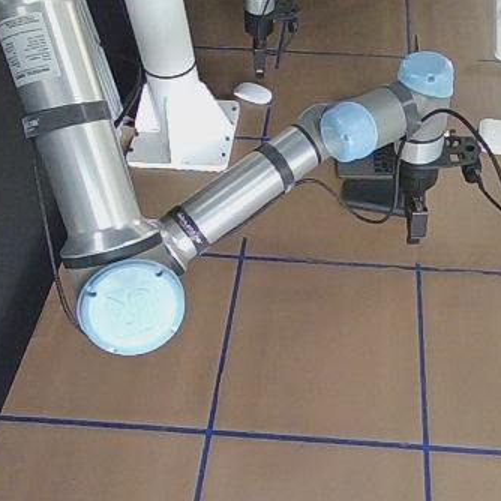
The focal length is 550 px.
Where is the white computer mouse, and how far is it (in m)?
(252, 92), 1.565 m
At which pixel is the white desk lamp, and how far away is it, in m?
(497, 137), 1.453 m
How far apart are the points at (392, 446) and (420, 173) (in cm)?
49.1
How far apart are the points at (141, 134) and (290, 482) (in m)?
0.986
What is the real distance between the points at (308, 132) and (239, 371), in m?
0.497
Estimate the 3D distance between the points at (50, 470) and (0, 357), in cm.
34.3
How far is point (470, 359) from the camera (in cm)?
111.0
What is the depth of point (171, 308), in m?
0.640
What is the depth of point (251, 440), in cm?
101.3
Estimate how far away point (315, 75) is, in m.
1.642
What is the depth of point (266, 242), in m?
1.280
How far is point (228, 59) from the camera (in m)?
1.692
